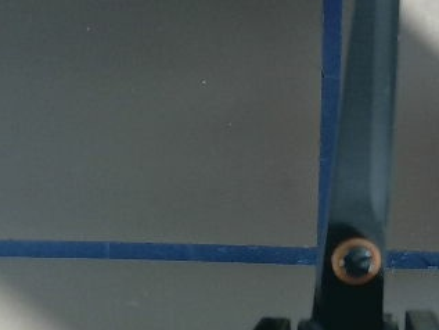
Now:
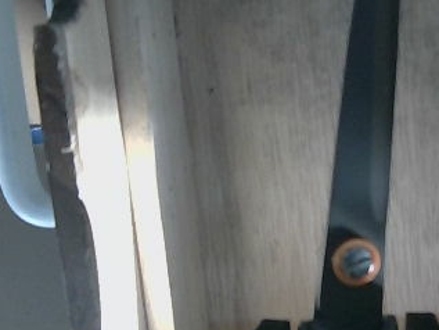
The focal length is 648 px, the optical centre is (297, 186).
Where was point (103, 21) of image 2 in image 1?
out of view
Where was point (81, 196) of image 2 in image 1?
out of view
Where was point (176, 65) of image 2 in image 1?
out of view
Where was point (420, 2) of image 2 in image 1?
out of view
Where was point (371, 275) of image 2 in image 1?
moved
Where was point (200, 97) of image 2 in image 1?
out of view
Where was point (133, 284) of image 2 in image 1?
out of view
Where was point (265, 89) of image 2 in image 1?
out of view
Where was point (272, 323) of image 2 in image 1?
on the gripper
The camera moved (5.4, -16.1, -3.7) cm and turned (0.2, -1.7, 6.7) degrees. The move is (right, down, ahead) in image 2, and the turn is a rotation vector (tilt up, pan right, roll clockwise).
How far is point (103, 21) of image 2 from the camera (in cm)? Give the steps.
In image 1: out of view, so can't triangulate
Depth by eye ≈ 19.8 cm
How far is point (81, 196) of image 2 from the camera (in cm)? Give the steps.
In image 1: out of view, so can't triangulate
Depth by eye ≈ 18.1 cm
